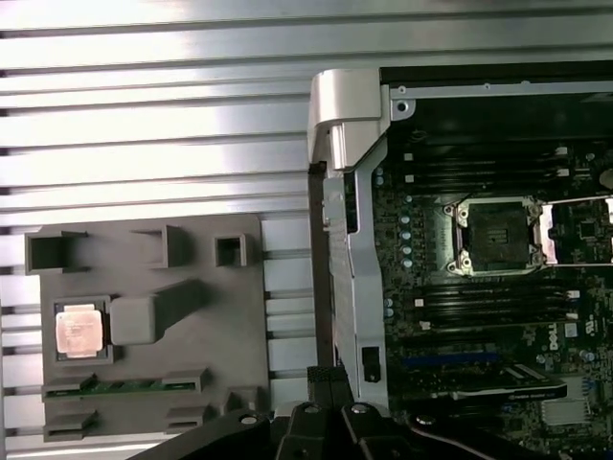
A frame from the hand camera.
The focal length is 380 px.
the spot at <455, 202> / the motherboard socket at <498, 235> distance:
5.2 cm.
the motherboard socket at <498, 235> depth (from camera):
36.6 cm.
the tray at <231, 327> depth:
37.3 cm.
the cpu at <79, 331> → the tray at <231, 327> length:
14.1 cm.
